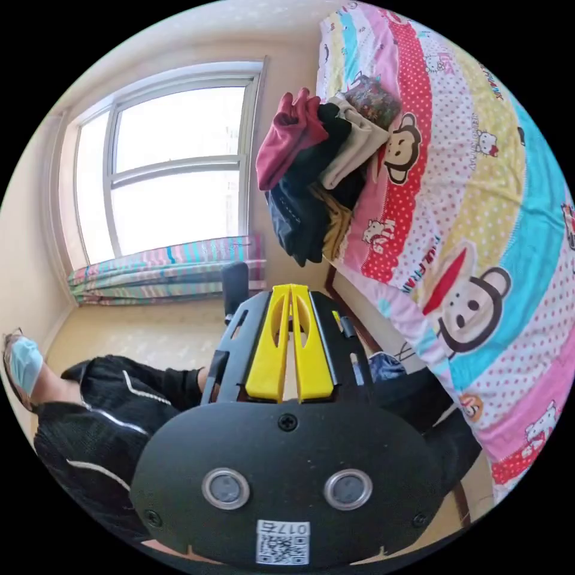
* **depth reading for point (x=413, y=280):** 27.5 cm
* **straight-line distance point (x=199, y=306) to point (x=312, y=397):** 138.8 cm
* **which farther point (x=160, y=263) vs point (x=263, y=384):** point (x=160, y=263)
